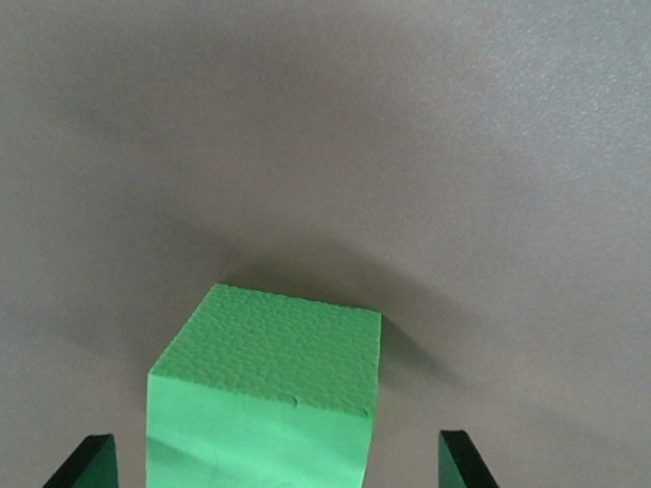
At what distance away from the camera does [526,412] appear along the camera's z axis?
0.641ft

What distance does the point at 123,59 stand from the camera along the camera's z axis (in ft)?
0.56

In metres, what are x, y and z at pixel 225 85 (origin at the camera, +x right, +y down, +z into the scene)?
(-0.031, -0.049, 0.169)

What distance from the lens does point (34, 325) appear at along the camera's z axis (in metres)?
0.21

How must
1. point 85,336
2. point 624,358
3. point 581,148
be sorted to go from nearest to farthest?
point 581,148 → point 624,358 → point 85,336

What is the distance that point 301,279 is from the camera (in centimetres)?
18.8

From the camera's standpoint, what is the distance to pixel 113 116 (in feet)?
0.58

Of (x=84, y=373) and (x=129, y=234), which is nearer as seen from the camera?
(x=129, y=234)

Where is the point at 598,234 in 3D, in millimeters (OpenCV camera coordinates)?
(85, -3, 171)

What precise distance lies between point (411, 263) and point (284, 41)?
80 mm

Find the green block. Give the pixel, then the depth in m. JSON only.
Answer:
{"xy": [266, 446], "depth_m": 0.139}

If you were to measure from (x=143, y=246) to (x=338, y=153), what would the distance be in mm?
76

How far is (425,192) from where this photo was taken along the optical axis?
17.3 centimetres

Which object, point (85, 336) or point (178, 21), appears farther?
point (85, 336)

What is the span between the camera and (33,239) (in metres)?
0.20

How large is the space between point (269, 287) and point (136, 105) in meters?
0.07

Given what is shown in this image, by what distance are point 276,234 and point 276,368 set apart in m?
0.05

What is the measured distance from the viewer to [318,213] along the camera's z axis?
7.05 inches
